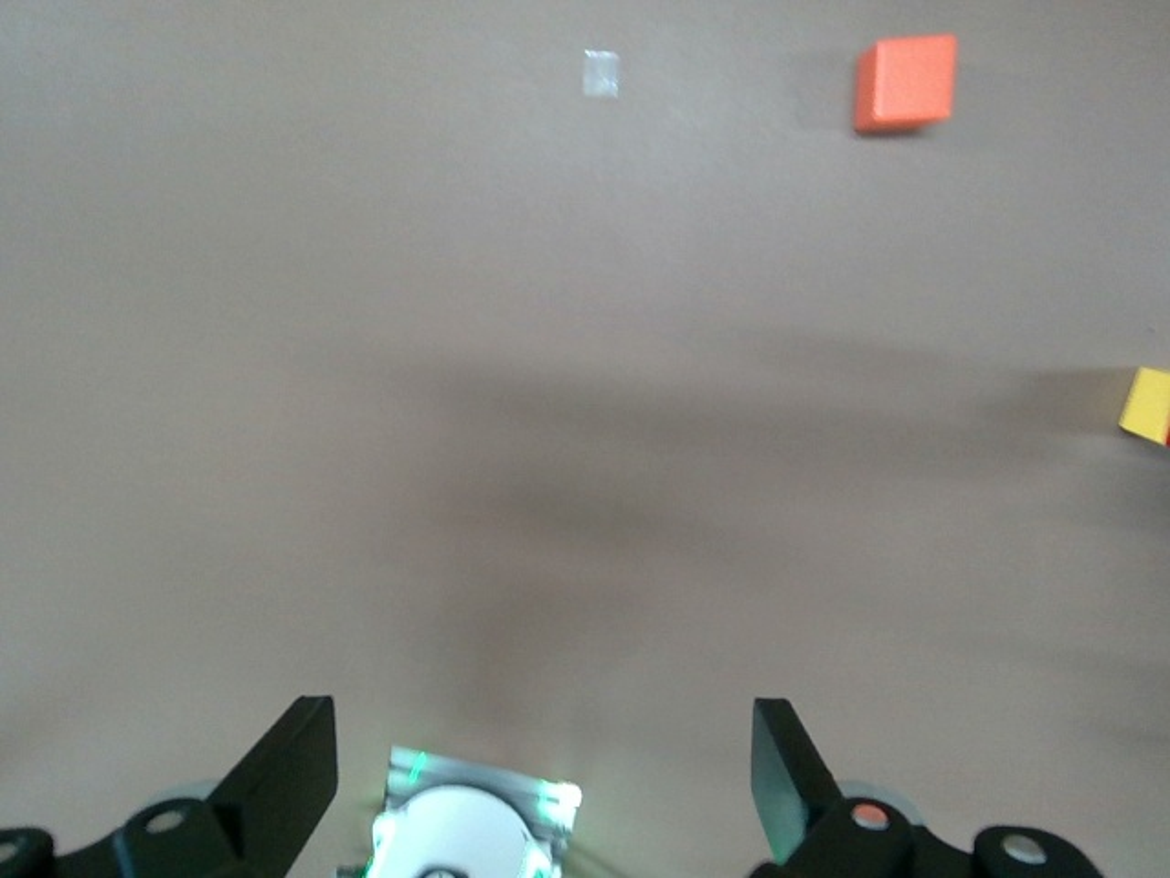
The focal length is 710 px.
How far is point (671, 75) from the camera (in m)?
0.51
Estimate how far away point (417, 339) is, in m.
0.59
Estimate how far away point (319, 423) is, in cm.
61.6
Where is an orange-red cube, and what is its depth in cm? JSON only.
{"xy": [904, 72], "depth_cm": 46.0}
